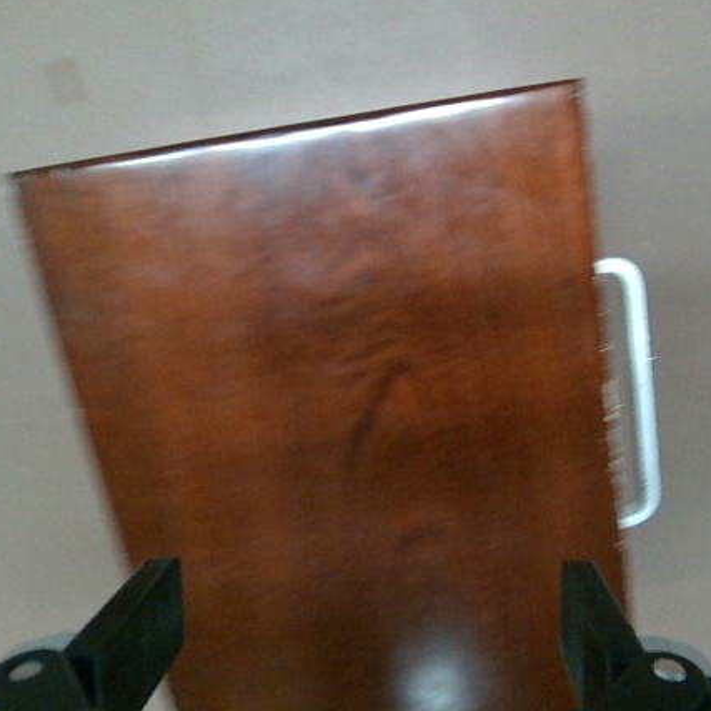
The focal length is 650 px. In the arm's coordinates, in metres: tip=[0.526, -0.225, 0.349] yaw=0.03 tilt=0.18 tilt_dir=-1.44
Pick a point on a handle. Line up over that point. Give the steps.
Handle: pixel (616, 270)
Where the gripper would land: (385, 380)
Offset right in the picture ≈ 0.179 m
Offset up in the picture ≈ 0.014 m
Picture right, in the arm's axes = (cos(yaw), sin(yaw)) = (cos(0.03), sin(0.03)) = (1.000, 0.030)
Picture up, in the arm's axes = (-sin(yaw), cos(yaw)) = (-0.030, 1.000)
Move = offset right × picture right + offset up × picture up = 0.179 × (1.000, 0.030) + 0.014 × (-0.030, 1.000) = (0.179, 0.019) m
New position = tip + move = (0.526, -0.225) + (0.179, 0.019) = (0.705, -0.206) m
Length of the move = √(0.179² + 0.019²) = 0.180 m
Already lined up (within 0.02 m)? 0.180 ≥ 0.02, so no
